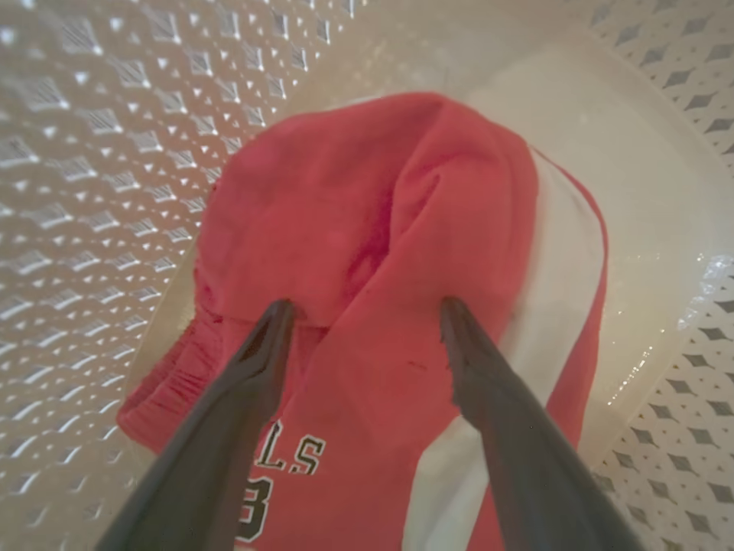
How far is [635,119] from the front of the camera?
12.9 centimetres

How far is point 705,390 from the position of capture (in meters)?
0.139

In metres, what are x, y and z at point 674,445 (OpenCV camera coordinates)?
(0.119, 0.066, 0.139)

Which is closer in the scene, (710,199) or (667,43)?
(667,43)

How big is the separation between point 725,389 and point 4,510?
0.244 m

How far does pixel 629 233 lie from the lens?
0.152m

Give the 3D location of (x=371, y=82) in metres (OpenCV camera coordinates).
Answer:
(0.002, -0.072, 0.137)

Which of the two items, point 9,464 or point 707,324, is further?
point 707,324

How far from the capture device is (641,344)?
158 mm

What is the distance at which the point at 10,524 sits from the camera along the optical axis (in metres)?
0.110

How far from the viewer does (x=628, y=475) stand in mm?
147

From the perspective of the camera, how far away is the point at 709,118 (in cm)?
11.0

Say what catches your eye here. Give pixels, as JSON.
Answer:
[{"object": "clothing", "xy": [381, 230]}]

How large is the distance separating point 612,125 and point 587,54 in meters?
0.031

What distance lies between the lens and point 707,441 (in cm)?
13.1

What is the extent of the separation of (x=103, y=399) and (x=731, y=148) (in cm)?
22.8

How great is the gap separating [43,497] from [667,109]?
0.242 m

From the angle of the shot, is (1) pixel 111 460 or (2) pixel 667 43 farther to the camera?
(1) pixel 111 460
